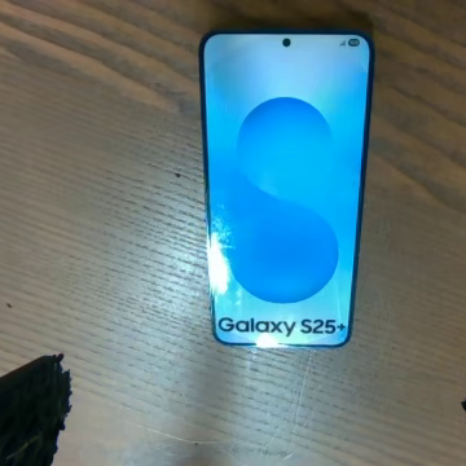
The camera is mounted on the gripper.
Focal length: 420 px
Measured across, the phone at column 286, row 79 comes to 7 cm.
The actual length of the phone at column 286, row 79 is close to 16 cm.
